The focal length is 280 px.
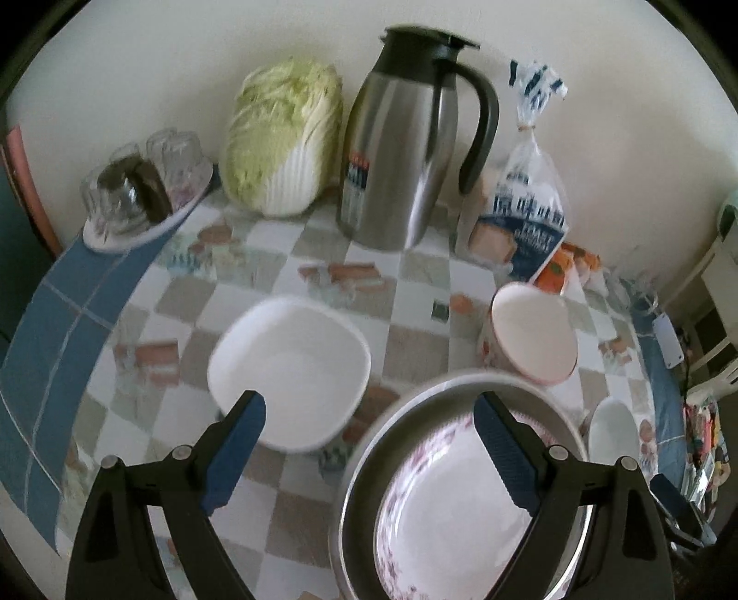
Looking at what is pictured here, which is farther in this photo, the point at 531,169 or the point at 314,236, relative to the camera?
the point at 314,236

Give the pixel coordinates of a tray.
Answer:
[118, 243]

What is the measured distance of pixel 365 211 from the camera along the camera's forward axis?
12.44 inches

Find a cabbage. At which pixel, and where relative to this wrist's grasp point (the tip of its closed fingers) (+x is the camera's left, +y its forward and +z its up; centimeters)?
(282, 134), offset (8.9, 10.8, 22.3)

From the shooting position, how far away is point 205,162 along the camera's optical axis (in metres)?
0.390

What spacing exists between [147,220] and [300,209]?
243 mm

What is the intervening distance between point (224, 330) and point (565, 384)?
398mm

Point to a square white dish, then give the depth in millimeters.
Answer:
(291, 365), 248 millimeters

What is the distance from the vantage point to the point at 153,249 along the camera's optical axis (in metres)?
0.301

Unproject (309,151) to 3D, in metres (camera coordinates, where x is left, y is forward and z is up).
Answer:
(0.064, 0.270, 0.182)

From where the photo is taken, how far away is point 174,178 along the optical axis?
0.356 meters

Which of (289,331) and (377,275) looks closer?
(289,331)

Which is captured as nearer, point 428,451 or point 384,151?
point 428,451

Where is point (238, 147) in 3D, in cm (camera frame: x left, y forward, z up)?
(14.3, 24.8, 18.8)

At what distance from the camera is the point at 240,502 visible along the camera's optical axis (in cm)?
17.9

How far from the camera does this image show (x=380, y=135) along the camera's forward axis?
0.245m

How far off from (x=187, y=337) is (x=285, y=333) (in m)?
0.116

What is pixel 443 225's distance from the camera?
408 mm

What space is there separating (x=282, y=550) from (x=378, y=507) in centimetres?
10.5

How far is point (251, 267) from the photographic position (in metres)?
0.309
